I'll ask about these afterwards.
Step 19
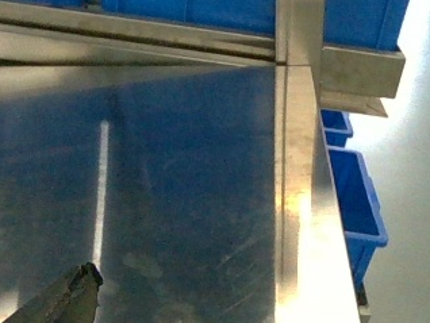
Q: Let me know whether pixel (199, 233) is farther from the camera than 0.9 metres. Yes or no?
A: no
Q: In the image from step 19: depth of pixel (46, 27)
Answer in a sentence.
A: Judging by eye, pixel (46, 27) is 0.806 metres from the camera.
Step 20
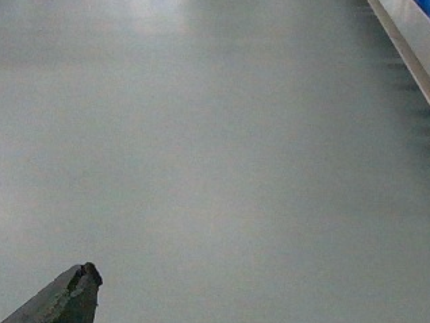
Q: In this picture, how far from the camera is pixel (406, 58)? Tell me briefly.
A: Looking through the camera, pixel (406, 58) is about 0.966 metres away.
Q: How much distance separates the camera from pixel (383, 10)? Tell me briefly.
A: Measured from the camera, pixel (383, 10) is 1.171 metres away.
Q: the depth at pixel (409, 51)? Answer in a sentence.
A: The distance from the camera to pixel (409, 51) comes out to 0.969 metres.
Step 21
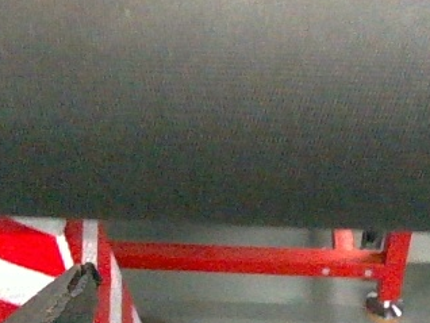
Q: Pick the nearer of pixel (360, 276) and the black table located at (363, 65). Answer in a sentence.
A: Of the black table located at (363, 65) and pixel (360, 276), the one nearer the lens is the black table located at (363, 65).
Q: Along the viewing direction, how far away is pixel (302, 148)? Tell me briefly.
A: Measured from the camera, pixel (302, 148) is 0.200 metres away.
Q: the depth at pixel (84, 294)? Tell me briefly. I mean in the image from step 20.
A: Pixel (84, 294) lies at roughly 0.101 metres from the camera.
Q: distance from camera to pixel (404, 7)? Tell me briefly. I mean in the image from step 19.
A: The z-distance from the camera to pixel (404, 7) is 0.773 metres.
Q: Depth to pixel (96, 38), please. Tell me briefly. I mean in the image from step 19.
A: Pixel (96, 38) is at a depth of 0.795 metres.
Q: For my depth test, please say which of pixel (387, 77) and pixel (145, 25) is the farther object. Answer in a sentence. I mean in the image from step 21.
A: Of pixel (387, 77) and pixel (145, 25), the camera is farther from pixel (145, 25).
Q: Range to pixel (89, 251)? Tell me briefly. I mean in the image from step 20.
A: Along the camera's viewing axis, pixel (89, 251) is 0.983 metres out.
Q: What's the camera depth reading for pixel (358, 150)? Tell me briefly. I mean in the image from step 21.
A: From the lens, pixel (358, 150) is about 0.198 metres away.
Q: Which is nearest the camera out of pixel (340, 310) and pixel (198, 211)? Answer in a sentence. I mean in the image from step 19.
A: Comparing how far pixel (340, 310) and pixel (198, 211) are from the camera, the nearer is pixel (340, 310).
